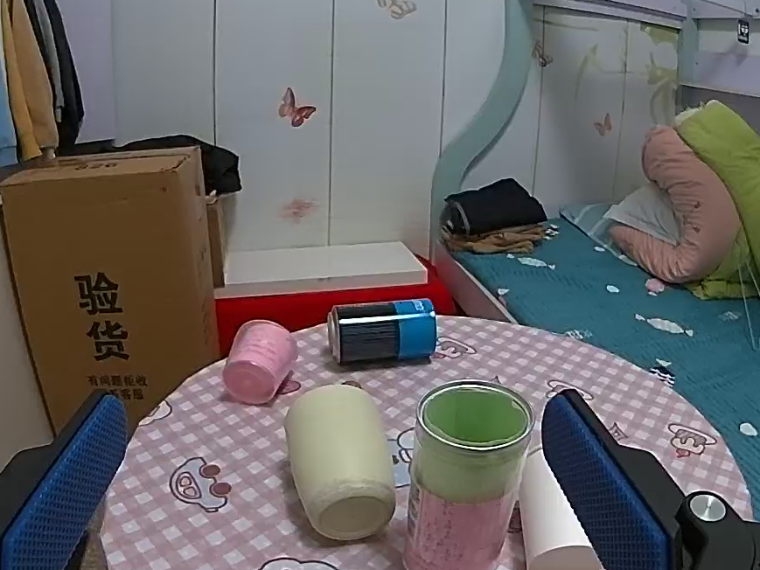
If the camera pans steadily, which direction, right or left, keeps the pink cup in view the longest?
Answer: Left.
Swinging the camera left or right: which one points it more away from the pink cup?
Answer: Right.
